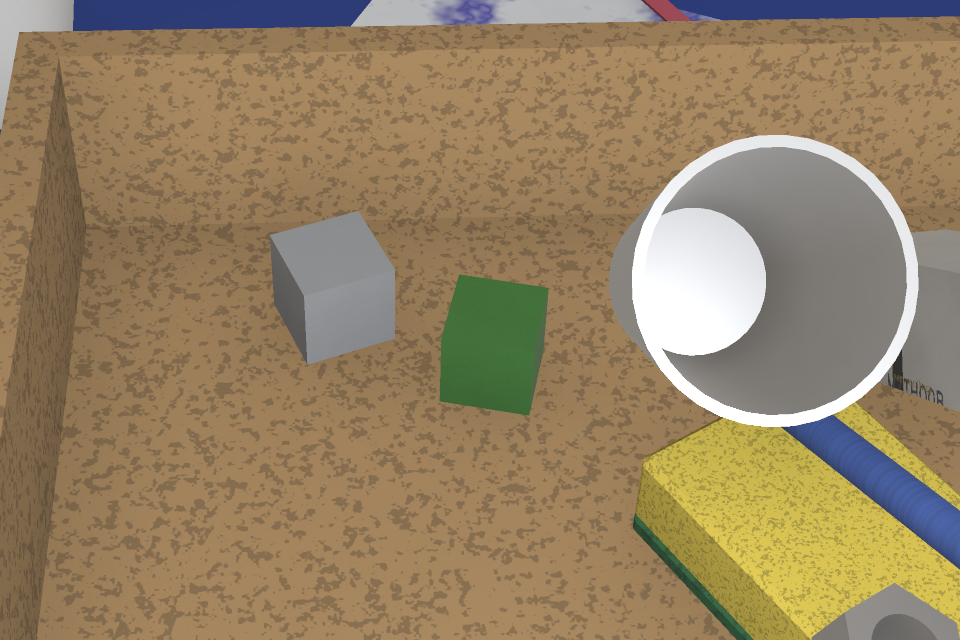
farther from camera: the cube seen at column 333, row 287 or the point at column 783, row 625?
The cube seen at column 333, row 287
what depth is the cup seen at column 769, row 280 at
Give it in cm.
53.2 cm
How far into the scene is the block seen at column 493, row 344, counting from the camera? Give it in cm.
53.3 cm
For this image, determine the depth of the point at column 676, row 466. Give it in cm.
49.7 cm
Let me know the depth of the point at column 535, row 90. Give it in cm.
58.1 cm
